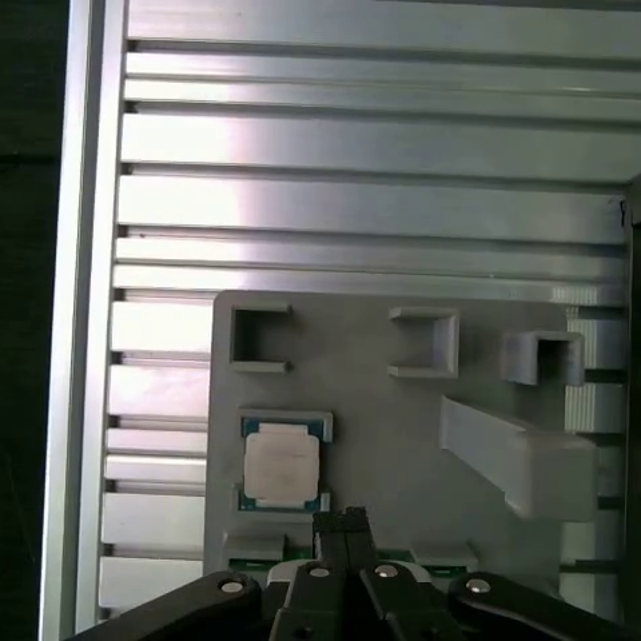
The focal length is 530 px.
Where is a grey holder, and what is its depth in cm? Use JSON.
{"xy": [550, 357], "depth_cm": 30.7}
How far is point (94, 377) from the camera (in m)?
0.331
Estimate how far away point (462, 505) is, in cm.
32.2
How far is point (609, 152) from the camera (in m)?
0.334
